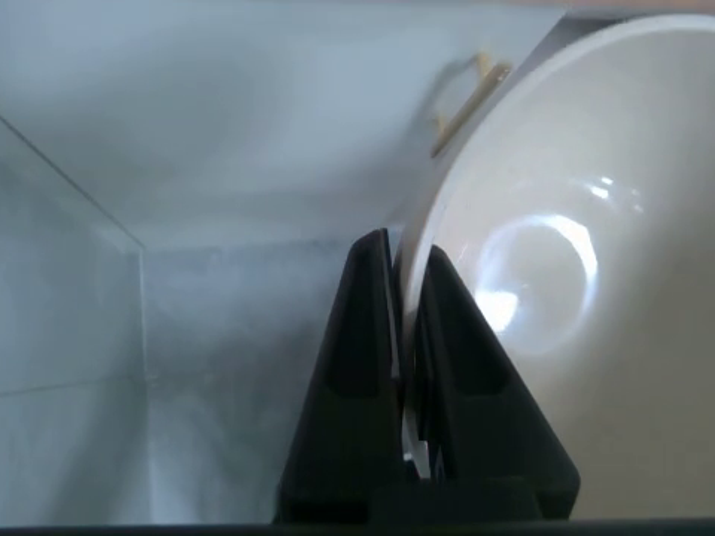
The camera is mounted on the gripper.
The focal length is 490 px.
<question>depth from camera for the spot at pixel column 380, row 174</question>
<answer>22.0 in.</answer>
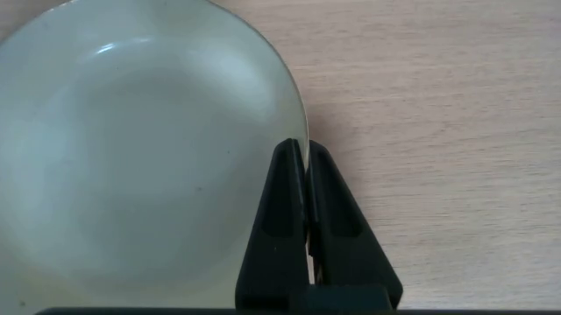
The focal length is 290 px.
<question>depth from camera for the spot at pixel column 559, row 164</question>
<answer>6.1 in.</answer>
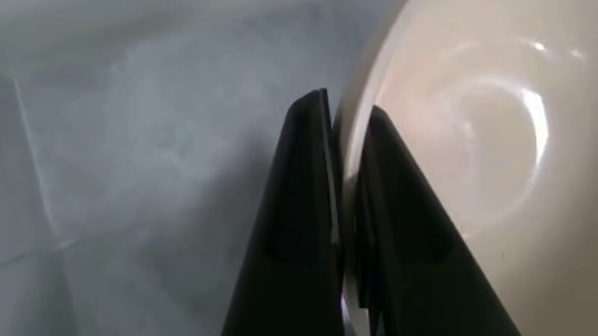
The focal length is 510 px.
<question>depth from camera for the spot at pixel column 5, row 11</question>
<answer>15.9 in.</answer>
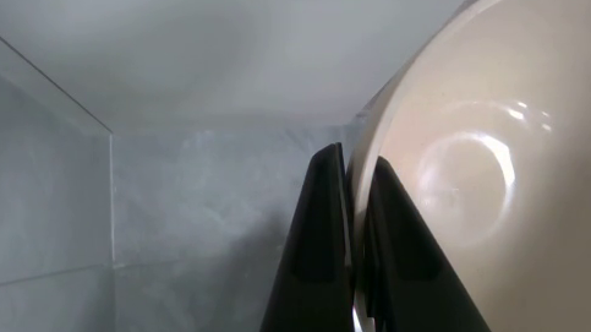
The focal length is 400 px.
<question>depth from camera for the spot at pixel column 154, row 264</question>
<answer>29.1 in.</answer>
